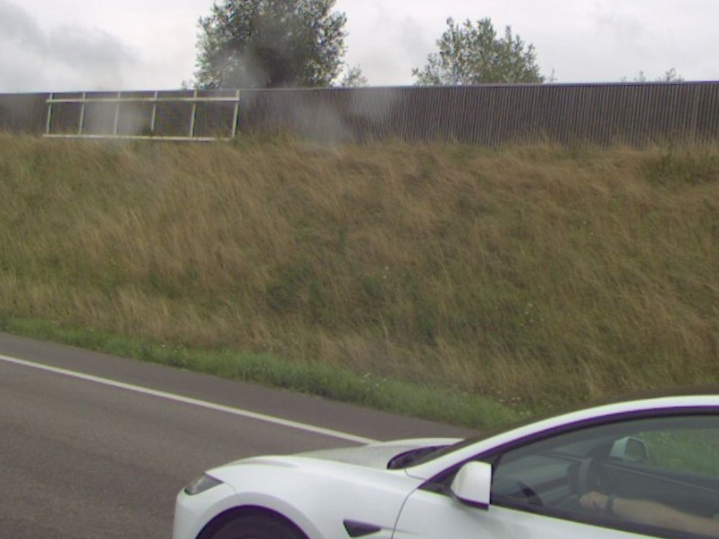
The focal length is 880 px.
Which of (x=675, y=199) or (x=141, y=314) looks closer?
(x=675, y=199)

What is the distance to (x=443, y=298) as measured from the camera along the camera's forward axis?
19.0m

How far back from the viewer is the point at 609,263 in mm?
19282

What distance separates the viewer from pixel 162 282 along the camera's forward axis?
23.1m

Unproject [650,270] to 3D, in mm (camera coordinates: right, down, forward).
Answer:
(6085, 21, 18447)

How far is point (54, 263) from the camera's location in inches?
1011

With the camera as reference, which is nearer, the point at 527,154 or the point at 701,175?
the point at 701,175

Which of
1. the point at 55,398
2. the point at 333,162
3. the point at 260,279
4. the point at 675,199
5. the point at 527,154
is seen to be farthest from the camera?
the point at 333,162

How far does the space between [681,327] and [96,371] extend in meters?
10.6

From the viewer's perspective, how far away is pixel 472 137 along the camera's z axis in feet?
89.7

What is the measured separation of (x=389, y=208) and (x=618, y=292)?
23.5 feet

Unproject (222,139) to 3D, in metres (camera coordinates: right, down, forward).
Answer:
(-4.72, -4.28, 30.53)

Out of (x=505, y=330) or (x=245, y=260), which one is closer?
(x=505, y=330)

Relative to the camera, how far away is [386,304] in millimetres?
19699

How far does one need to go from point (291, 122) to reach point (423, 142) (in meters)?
6.79

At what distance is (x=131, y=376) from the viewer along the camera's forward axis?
13269mm

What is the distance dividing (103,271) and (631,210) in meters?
13.9

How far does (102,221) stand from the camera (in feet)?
87.8

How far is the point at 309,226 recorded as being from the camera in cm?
2399

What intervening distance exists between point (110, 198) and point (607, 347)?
18.0m

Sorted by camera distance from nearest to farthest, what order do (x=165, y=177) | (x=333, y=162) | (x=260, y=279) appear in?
(x=260, y=279) → (x=333, y=162) → (x=165, y=177)

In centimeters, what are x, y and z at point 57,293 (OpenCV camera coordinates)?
(-814, 63, 2384)

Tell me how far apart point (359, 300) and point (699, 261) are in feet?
24.3
